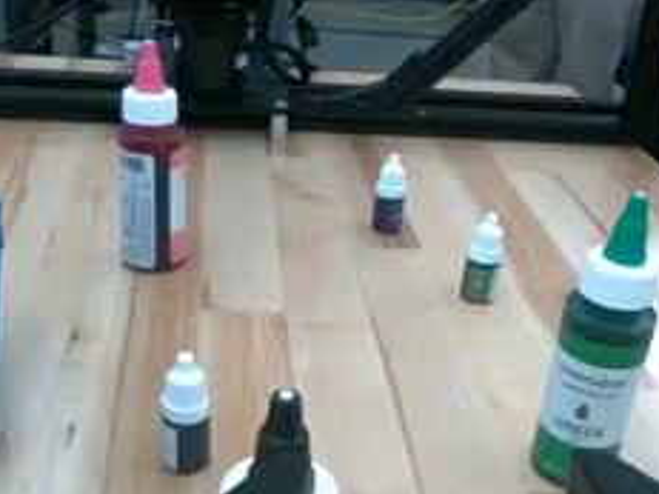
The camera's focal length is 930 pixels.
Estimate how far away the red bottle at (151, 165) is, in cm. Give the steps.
Actual span ~ 11.9 cm
Endpoints: (148, 41), (154, 269)
Apparent span = sqrt((154 - 148)**2 + (269 - 41)**2) = 228 px
Distance from the camera = focal length * actual span / apparent span = 930 * 11.9 / 228 = 48.5 cm
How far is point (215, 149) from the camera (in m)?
0.69
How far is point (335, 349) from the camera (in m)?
0.46
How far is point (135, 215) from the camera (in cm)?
49.3
